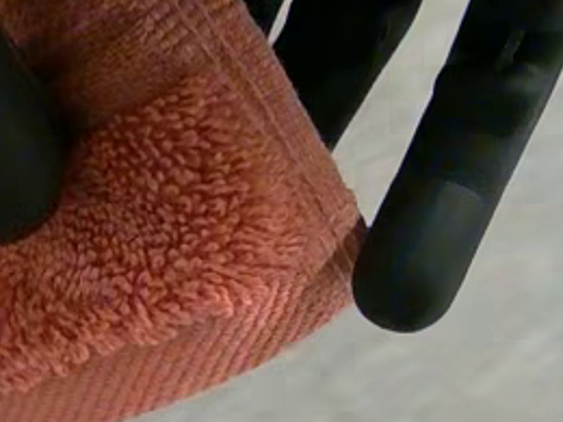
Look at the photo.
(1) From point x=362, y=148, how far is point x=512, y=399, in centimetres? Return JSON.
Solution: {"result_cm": 27.5}
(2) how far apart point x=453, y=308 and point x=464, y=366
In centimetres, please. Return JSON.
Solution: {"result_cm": 5.5}
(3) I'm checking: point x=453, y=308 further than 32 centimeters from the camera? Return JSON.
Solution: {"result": true}
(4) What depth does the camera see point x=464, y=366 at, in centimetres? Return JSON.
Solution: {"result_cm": 76.2}
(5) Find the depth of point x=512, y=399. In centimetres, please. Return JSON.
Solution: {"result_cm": 78.7}
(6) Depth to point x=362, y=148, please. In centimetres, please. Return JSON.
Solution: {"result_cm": 69.3}
